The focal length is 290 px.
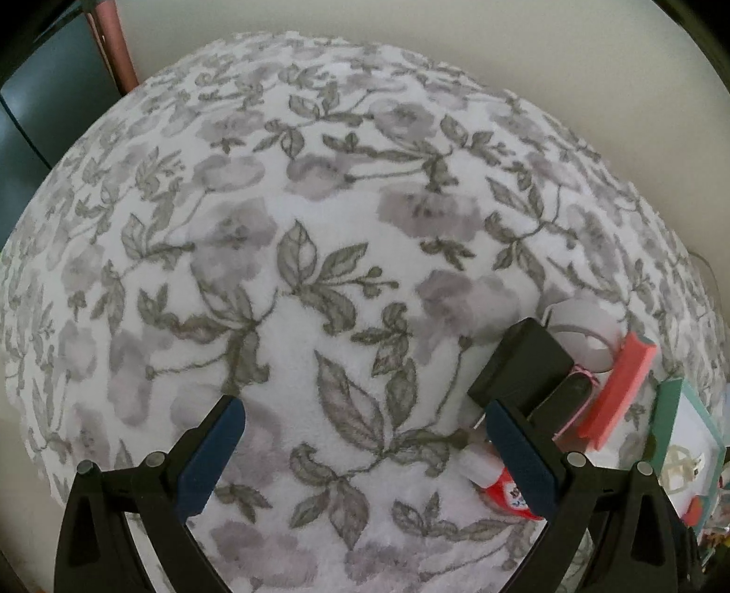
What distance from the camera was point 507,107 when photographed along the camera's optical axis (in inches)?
10.42

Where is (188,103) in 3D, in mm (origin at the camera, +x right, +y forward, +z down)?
(-218, 249, -247)

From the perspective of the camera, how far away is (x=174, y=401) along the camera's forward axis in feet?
0.450

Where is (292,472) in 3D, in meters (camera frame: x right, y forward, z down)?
(-0.039, 0.130, 0.094)

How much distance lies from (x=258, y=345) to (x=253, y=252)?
0.199 feet

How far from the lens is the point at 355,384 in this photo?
150mm

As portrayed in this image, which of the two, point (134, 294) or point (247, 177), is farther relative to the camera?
point (247, 177)

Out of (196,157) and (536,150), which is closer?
(196,157)

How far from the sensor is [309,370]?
0.494 feet

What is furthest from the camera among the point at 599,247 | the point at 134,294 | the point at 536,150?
the point at 536,150

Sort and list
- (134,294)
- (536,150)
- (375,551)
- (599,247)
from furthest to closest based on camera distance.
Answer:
(536,150), (599,247), (134,294), (375,551)

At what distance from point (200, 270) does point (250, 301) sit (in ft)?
0.151

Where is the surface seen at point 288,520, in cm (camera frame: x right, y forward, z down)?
(-4.2, 11.9, 12.2)

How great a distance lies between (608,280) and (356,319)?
0.727 ft

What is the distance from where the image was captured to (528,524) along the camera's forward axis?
119 mm

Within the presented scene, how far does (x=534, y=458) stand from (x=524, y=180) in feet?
0.762

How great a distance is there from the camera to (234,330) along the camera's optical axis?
155 millimetres

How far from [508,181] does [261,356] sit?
232 mm

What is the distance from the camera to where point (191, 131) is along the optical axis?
224mm

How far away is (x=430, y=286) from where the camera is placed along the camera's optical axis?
17.2 centimetres

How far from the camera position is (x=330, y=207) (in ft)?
0.619

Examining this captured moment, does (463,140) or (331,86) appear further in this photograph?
(331,86)

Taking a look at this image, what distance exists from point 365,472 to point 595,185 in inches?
14.00
